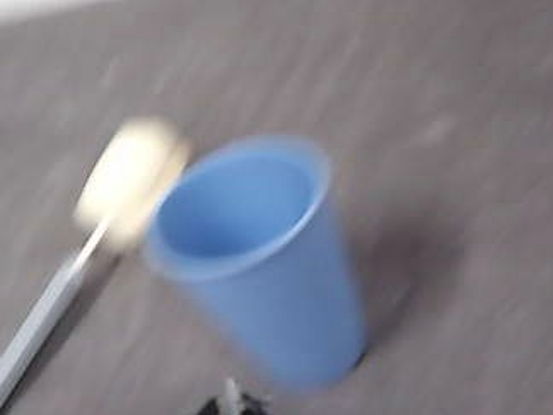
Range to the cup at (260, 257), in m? 0.299 m
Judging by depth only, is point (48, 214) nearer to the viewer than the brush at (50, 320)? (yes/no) no
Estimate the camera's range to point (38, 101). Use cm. 73.6 cm
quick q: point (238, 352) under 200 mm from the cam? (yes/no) no
